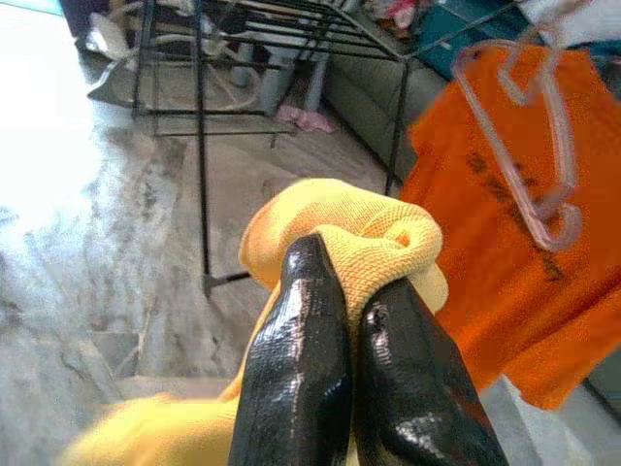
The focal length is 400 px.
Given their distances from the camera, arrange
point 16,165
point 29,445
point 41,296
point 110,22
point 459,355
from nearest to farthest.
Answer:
point 459,355 < point 29,445 < point 41,296 < point 16,165 < point 110,22

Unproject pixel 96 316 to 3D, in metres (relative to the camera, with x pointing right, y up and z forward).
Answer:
(-0.466, -0.178, 0.843)

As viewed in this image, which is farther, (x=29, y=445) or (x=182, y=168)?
(x=182, y=168)

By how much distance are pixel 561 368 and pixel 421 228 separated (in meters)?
0.543

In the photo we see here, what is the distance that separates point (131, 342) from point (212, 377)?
7.28 inches

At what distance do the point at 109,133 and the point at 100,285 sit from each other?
0.613m

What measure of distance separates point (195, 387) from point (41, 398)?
0.268m

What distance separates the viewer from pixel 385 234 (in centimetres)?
9.7

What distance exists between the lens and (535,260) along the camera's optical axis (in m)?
0.540

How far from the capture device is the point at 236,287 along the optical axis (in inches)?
39.61

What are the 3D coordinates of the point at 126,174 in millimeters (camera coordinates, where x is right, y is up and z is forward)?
(-556, 175, 1169)

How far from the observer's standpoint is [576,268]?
0.500 meters

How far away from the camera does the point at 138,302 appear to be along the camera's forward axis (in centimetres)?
89.6

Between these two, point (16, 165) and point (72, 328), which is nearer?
point (72, 328)

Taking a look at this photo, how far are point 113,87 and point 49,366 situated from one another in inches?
36.77

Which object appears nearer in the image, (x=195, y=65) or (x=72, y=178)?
(x=195, y=65)

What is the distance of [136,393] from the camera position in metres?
0.764

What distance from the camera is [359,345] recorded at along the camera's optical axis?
0.065 meters

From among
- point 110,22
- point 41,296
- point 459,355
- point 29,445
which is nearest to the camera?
point 459,355

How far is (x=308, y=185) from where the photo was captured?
0.129 meters

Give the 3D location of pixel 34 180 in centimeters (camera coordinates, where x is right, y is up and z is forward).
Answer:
(-74.5, 14.2, 104.8)

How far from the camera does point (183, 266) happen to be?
1002 mm
